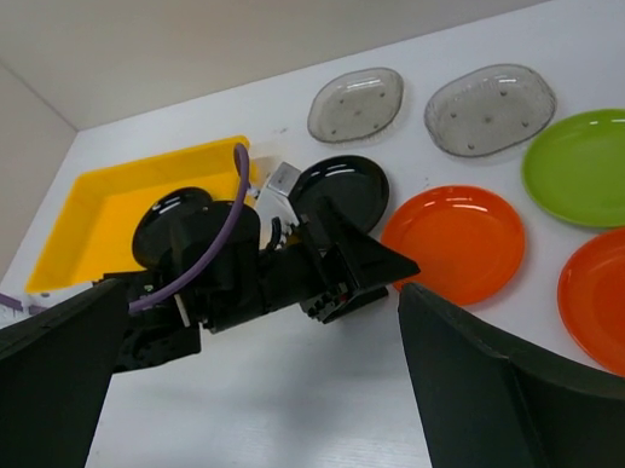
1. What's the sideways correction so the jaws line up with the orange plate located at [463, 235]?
For the orange plate located at [463, 235]: 20.8cm right.
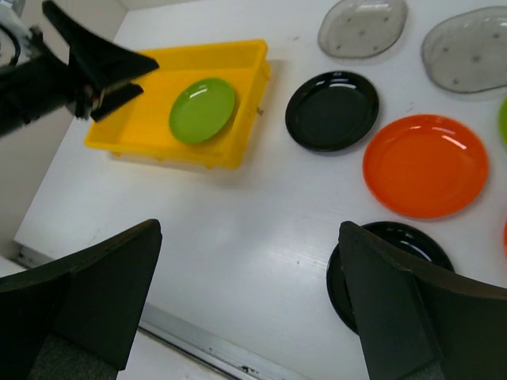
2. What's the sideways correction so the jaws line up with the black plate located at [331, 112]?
For the black plate located at [331, 112]: 11.9cm right.
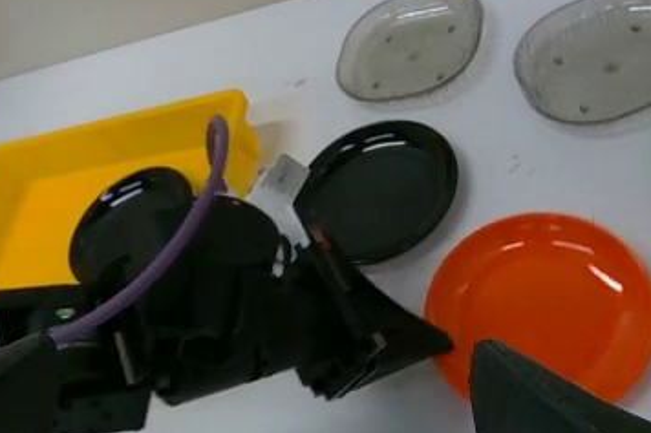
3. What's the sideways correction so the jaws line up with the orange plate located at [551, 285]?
For the orange plate located at [551, 285]: 19.2cm right.
